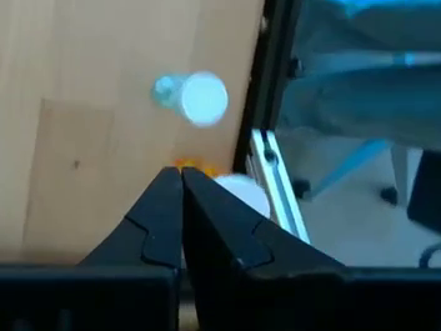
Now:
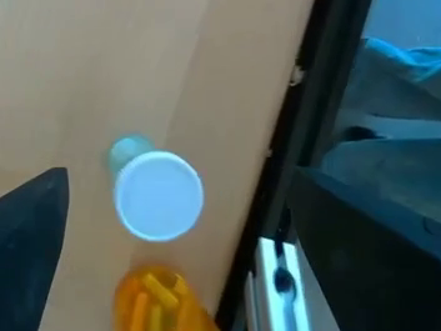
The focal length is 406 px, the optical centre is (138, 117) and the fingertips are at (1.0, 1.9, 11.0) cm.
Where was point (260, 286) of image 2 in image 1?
[255, 160]
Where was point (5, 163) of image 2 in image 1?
[88, 100]
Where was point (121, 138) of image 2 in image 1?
[160, 77]
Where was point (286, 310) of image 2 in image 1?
[274, 171]
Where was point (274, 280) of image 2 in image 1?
[264, 154]
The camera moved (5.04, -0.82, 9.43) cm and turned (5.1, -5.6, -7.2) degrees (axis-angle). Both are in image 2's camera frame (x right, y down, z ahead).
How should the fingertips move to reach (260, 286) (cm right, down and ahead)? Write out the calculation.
Match in image 1: (255, 160)
Lens distortion: small
With the camera's turn undone = (255, 160) rotated by (-5.1, 5.6, 7.2) degrees = (292, 217)
Disparity in y = 217 - 286 = -69 px
Pixels from centre = 217 - 117 = 100 px
Depth = (focal length * move down - pixels from centre * move ahead) / disparity = (406 * (-0.82) - 100 * 9.43) / (-69) = (-332.92 - 943) / (-69) = -1275.92 / (-69) = 18.5 cm
Right of the camera = (x - centre x) * depth / focal length = (260 - 138) * 18.5 / 406 = 5.6 cm
Down from the camera = (y - centre y) * depth / focal length = (286 - 117) * 18.5 / 406 = 7.7 cm
Offset = (right, down, depth) - fingertips = (5.6, 7.7, 18.5) - (1.0, 1.9, 11.0) = (4.6, 5.8, 7.5) cm
Is that point where the fingertips would close? no
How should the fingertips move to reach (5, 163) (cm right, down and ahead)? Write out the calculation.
Match in image 1: (88, 100)
Lens distortion: small
With the camera's turn undone = (88, 100) rotated by (-5.1, 5.6, 7.2) degrees = (128, 132)
Disparity in x = 128 - 5 = 123 px
Pixels from centre = 128 - 138 = -10 px
Depth = (focal length * move right - pixels from centre * move ahead) / disparity = (406 * 5.04 - (-10) * 9.43) / 123 = (2046.24 - (-94.3)) / 123 = 2140.54 / 123 = 17.4 cm
Right of the camera = (x - centre x) * depth / focal length = (5 - 138) * 17.4 / 406 = -5.7 cm
Down from the camera = (y - centre y) * depth / focal length = (163 - 117) * 17.4 / 406 = 2.0 cm
Offset = (right, down, depth) - fingertips = (-5.7, 2.0, 17.4) - (1.0, 1.9, 11.0) = (-6.7, 0.1, 6.4) cm
Is that point where the fingertips would close? no
